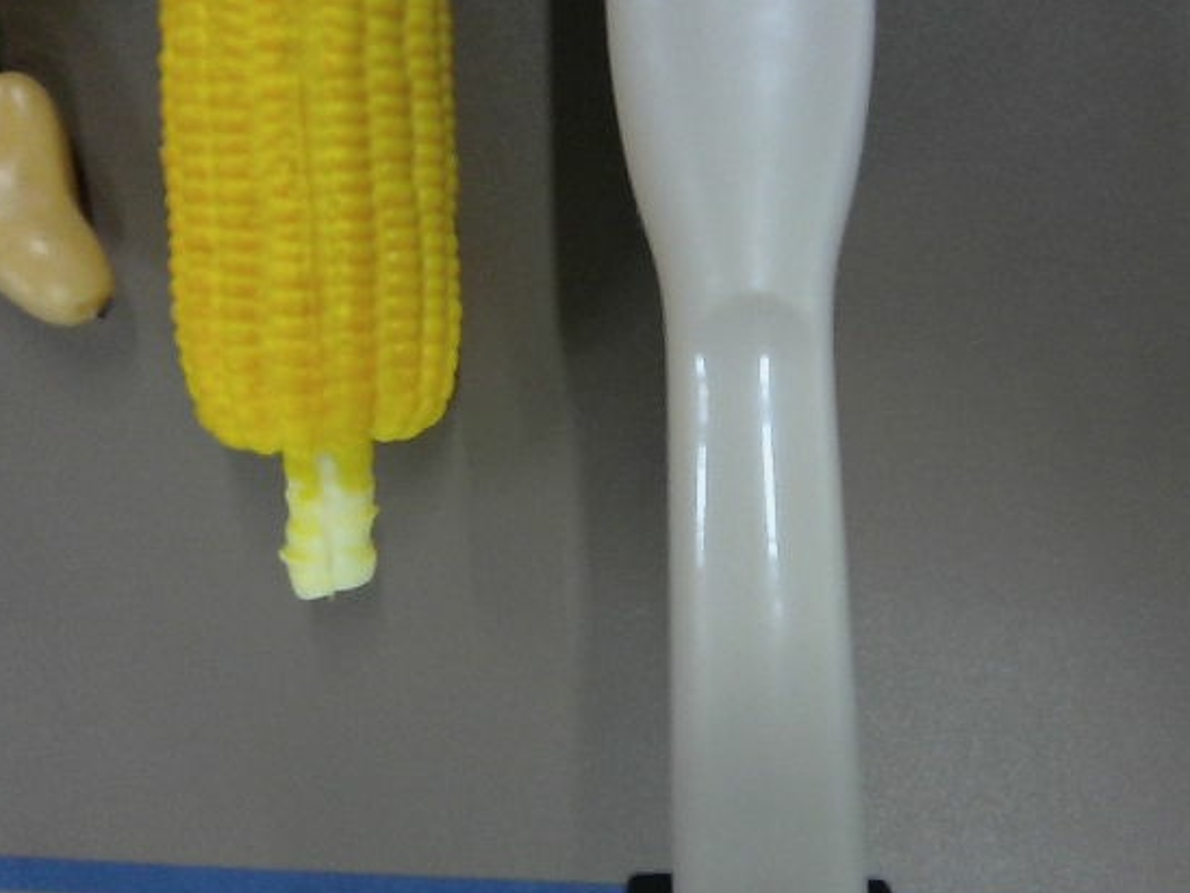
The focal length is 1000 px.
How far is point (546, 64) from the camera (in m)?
0.209
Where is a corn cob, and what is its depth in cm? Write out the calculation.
Pixel: (311, 177)
Edge pixels: (170, 236), (452, 228)
Size in the image = sqrt((452 - 170)^2 + (236 - 228)^2) = 282 px
Real size ≈ 4.8 cm
Depth = focal length * real size / size in the image = 1000 * 4.8 / 282 = 17.0 cm
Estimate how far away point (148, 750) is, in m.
0.245
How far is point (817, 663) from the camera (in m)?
0.133
